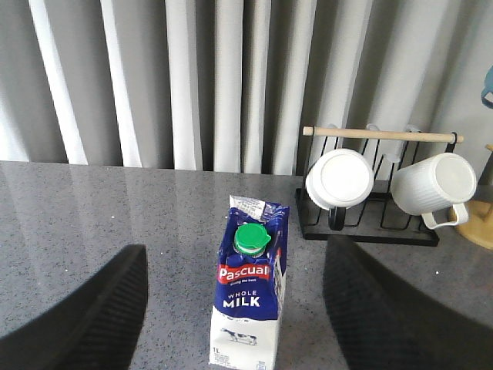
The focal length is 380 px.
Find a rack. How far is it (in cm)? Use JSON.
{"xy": [373, 221], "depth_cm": 67.8}
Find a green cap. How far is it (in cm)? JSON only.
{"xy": [252, 238], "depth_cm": 35.5}
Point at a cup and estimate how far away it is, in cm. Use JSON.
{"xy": [437, 183], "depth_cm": 54.2}
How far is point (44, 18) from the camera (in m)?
0.63
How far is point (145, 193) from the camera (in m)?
0.72
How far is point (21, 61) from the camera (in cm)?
71.2
